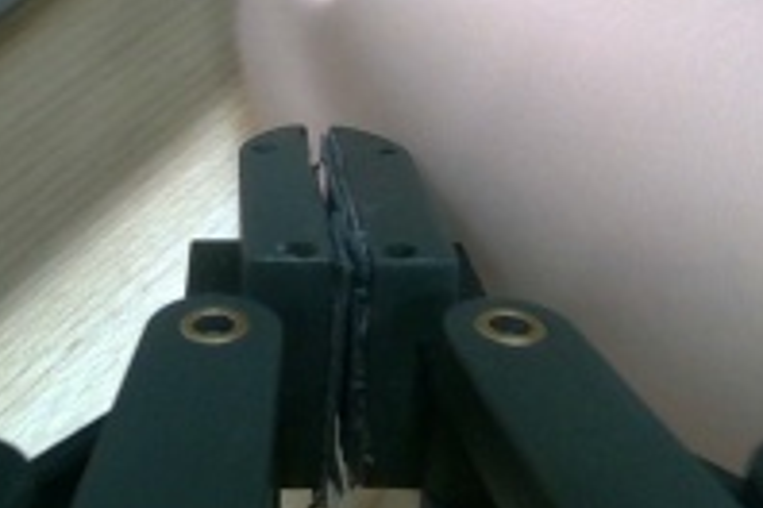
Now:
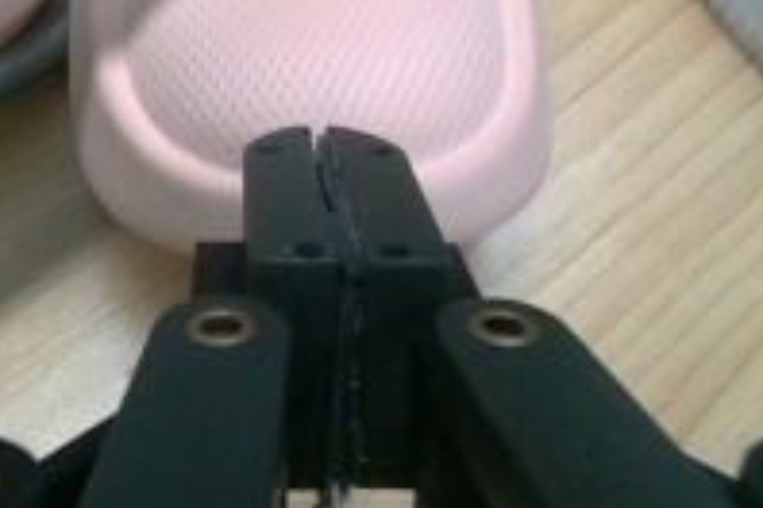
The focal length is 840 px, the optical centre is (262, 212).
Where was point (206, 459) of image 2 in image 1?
on the gripper
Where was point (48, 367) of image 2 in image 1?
out of view
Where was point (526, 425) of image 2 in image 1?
on the gripper
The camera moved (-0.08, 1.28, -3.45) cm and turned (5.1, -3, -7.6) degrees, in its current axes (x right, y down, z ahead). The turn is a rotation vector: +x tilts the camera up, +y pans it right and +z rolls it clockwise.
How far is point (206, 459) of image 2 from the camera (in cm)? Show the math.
In image 1: it moves with the camera, so can't triangulate
Estimated depth ≈ 6.0 cm
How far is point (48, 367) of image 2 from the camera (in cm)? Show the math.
In image 1: out of view, so can't triangulate
Estimated depth ≈ 15.8 cm
